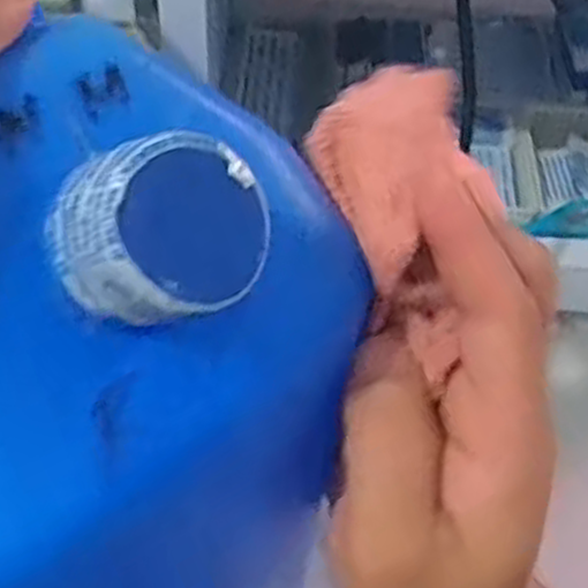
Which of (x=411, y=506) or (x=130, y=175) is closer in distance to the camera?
(x=130, y=175)

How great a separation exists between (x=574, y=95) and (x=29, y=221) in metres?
0.610

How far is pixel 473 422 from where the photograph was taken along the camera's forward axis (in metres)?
0.257

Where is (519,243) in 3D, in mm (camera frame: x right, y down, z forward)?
(67, -15, 268)

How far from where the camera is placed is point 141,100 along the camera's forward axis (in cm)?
21.4

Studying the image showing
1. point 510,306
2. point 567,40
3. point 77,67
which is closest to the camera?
point 77,67

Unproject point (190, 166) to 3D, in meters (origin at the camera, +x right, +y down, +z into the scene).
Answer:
(-0.021, -0.026, 0.187)

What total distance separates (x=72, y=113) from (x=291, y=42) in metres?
0.614

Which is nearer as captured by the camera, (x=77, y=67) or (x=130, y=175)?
(x=130, y=175)

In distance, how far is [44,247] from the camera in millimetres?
198

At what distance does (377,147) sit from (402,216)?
2.5 centimetres

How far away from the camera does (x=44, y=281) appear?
0.651 ft

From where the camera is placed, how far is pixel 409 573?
10.18 inches

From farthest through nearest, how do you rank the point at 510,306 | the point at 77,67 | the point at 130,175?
the point at 510,306 → the point at 77,67 → the point at 130,175

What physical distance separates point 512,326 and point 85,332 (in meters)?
0.113

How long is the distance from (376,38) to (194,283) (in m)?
0.586

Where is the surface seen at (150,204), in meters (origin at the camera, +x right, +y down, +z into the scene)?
(-0.028, -0.018, 0.181)

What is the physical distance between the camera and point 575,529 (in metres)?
0.642

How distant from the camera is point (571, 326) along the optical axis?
0.685 meters

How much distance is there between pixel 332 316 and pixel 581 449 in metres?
0.469

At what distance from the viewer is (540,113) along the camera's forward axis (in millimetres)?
726

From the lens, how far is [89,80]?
0.206 meters

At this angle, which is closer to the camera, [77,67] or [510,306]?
[77,67]
